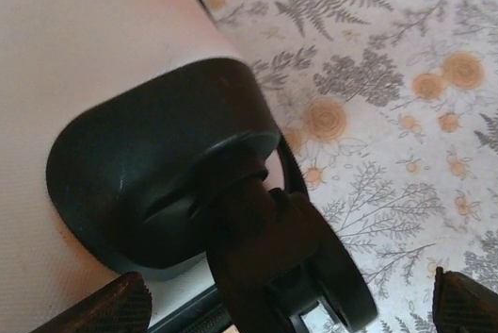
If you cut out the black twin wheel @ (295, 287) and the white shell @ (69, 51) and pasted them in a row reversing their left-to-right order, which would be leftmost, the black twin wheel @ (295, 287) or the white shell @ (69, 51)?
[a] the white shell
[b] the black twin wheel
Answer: [b] the black twin wheel
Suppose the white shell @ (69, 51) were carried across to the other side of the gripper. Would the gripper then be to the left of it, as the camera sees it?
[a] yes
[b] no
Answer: [a] yes
